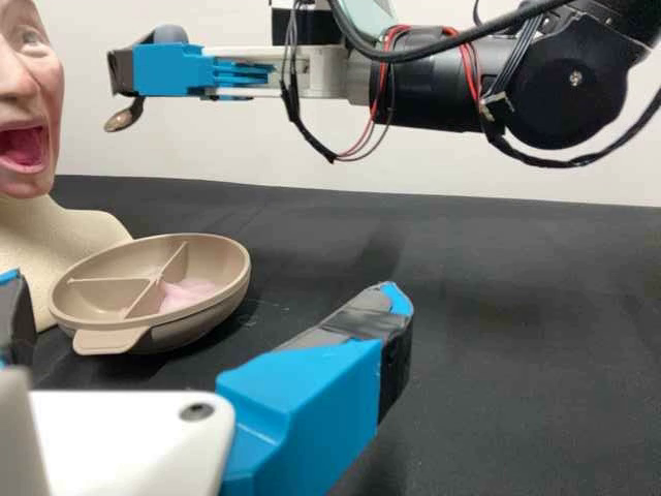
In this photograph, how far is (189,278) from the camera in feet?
1.603

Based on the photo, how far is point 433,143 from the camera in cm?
67.0

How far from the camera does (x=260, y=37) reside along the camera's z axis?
68.0 centimetres

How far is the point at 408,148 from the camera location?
68.4 centimetres

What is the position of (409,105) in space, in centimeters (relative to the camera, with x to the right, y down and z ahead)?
(5.5, -10.0, 31.8)

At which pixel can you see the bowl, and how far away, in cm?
(222, 259), 48.4 cm

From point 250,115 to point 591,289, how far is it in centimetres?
55.0

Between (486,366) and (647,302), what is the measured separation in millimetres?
190

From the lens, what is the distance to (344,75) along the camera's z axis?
33.2cm

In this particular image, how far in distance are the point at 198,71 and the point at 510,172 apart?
47.6cm

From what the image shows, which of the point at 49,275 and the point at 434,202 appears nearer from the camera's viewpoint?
the point at 49,275

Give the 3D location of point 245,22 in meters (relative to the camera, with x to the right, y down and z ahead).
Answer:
(-0.127, -0.338, 0.679)

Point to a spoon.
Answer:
(122,118)

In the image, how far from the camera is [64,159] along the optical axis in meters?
0.909

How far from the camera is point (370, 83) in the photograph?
1.060 ft

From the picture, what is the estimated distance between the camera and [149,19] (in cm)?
72.7

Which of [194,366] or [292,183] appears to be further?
[292,183]

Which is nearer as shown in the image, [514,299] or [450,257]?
[514,299]

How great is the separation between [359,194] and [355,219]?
0.312 ft
